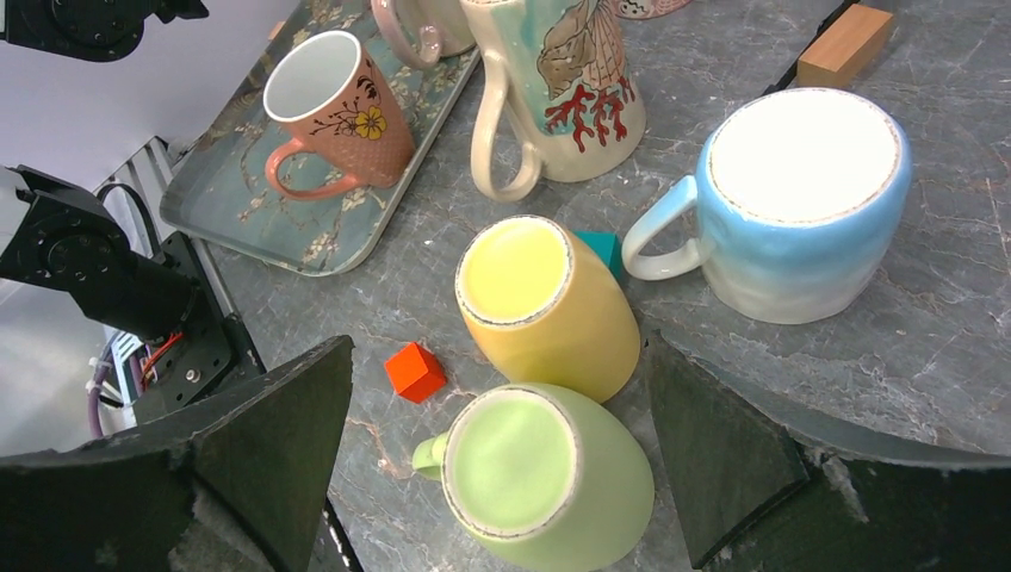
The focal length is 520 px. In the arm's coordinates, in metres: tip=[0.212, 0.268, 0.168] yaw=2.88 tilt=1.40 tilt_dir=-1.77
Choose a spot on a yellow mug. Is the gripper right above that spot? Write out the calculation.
Yellow mug: at (549, 321)
Spot straight below the gripper: (553, 399)
Offset right in the picture ≈ -0.001 m
Offset up in the picture ≈ 0.036 m
Picture right, in the arm's axes = (cos(yaw), sin(yaw)) = (cos(2.88), sin(2.88)) = (-0.966, 0.259)
Picture up, in the arm's axes = (-sin(yaw), cos(yaw)) = (-0.259, -0.966)
Move = offset right × picture right + offset up × picture up = -0.001 × (-0.966, 0.259) + 0.036 × (-0.259, -0.966) = (-0.008, -0.035) m
Target = tip + move = (0.212, 0.268) + (-0.008, -0.035) = (0.204, 0.233) m
Length of the move = √((-0.008)² + (-0.035)²) = 0.036 m
Lined up (within 0.02 m)? 0.036 ≥ 0.02, so no
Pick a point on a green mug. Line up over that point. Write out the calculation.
Green mug: at (538, 464)
Spot straight below the gripper: (553, 399)
Offset right in the picture ≈ -0.007 m
Offset up in the picture ≈ -0.023 m
Picture right, in the arm's axes = (cos(yaw), sin(yaw)) = (cos(2.88), sin(2.88)) = (-0.966, 0.259)
Picture up, in the arm's axes = (-sin(yaw), cos(yaw)) = (-0.259, -0.966)
Move = offset right × picture right + offset up × picture up = -0.007 × (-0.966, 0.259) + (-0.023) × (-0.259, -0.966) = (0.013, 0.020) m
Target = tip + move = (0.212, 0.268) + (0.013, 0.020) = (0.225, 0.288) m
Length of the move = √(0.013² + 0.020²) = 0.024 m
Lined up already (within 0.02 m)? 0.024 ≥ 0.02, so no
